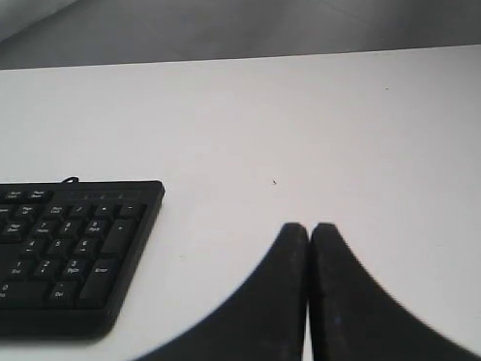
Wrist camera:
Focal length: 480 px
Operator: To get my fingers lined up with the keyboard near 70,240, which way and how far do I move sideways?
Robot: Best guess: 0.163 metres left.
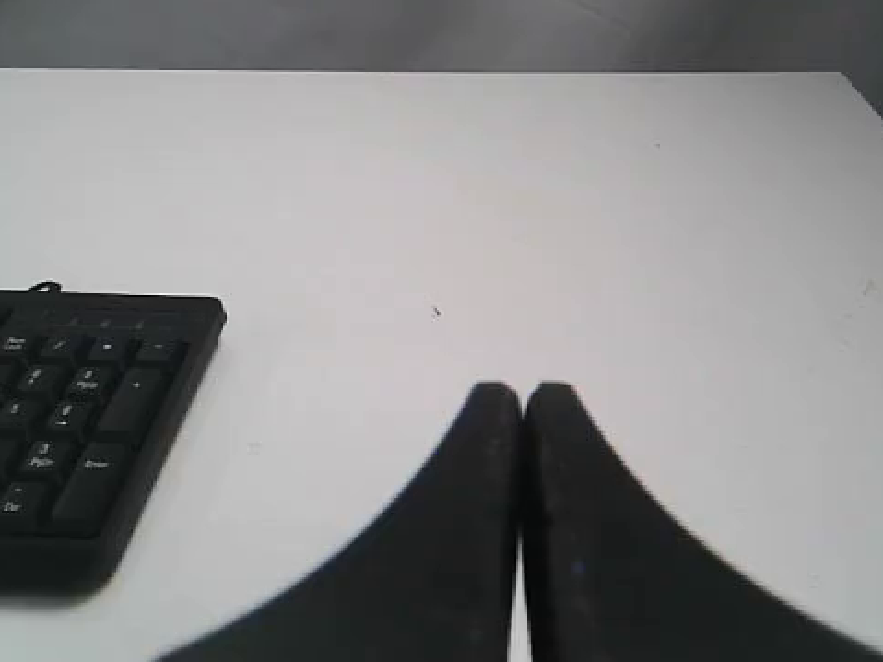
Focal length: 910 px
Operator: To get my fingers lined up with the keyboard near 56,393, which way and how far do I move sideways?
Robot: Best guess: 0.169 metres left.
